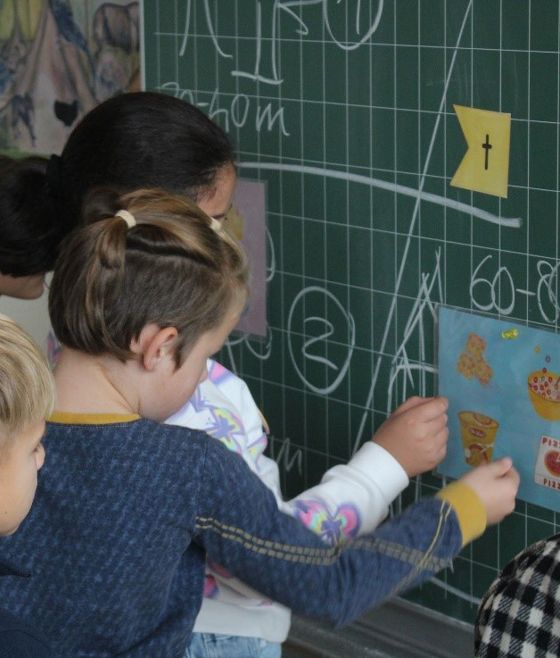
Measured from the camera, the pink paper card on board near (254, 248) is 2.4m away.
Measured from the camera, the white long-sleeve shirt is 1.8m away.
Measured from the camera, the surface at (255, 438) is 1.9m away.
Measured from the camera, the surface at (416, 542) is 1.7m away.
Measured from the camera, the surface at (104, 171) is 2.0m away.
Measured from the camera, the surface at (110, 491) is 1.7m away.
